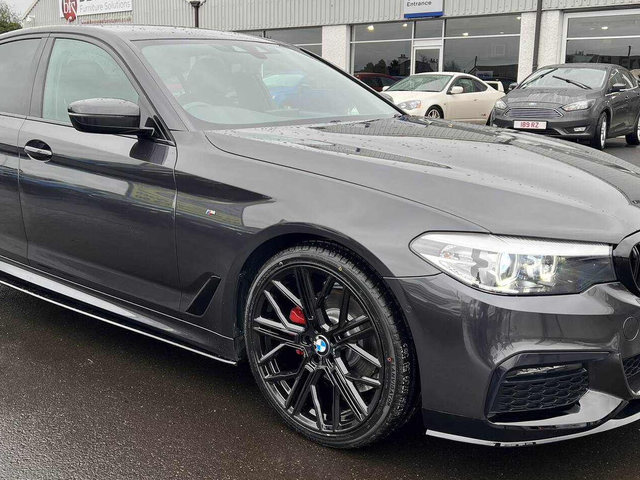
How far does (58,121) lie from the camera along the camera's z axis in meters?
3.65

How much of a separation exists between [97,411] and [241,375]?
26.9 inches

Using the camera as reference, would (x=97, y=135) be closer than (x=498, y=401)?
No

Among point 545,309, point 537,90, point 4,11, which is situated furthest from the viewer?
point 4,11

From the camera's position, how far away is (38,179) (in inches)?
142

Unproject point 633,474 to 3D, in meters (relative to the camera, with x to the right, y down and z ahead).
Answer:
(1.10, 0.82, 2.63)

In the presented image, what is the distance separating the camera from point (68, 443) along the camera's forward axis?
2824 millimetres

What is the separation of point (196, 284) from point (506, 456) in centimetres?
137

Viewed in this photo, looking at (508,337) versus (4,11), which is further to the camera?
(4,11)

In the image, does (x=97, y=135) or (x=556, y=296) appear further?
(x=97, y=135)

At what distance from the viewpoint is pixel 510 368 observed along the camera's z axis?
2.28m

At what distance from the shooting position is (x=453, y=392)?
93.2 inches

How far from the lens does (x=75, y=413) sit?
307 centimetres

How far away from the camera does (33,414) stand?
306 centimetres

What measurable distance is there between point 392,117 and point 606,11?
52.9 ft

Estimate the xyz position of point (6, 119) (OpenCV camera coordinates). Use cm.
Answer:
(-168, -64, 391)

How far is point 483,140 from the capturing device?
319 cm

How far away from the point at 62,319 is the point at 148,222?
1416 millimetres

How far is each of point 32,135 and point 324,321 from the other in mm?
1955

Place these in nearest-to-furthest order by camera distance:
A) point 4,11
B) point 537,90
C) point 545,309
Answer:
point 545,309 → point 537,90 → point 4,11

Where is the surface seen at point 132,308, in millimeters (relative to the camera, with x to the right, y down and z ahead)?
(-847, 310, 3324)

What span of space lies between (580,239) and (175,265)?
160 centimetres

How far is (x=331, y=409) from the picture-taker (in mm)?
2753
